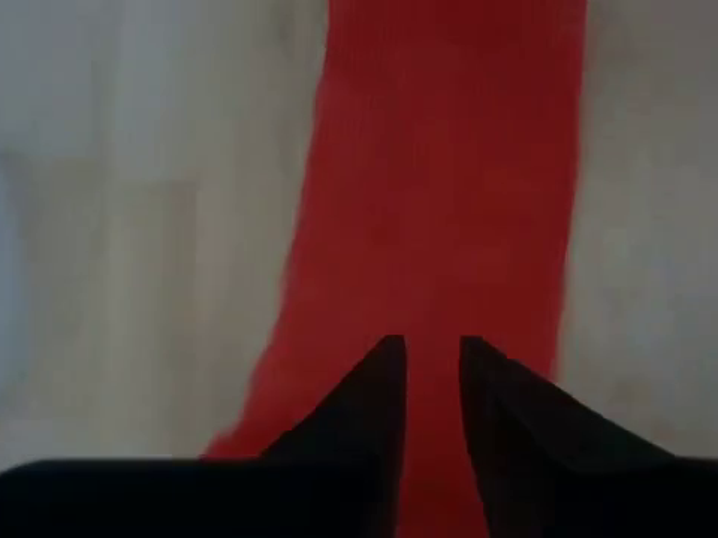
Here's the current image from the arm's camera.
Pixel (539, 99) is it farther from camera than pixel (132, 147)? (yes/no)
no

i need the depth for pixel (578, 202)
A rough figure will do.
16 cm

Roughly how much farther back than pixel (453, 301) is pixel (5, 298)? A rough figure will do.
6 cm

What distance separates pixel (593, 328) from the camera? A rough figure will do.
15 cm

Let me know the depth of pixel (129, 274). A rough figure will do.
20 cm

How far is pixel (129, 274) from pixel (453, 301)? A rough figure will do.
13 cm

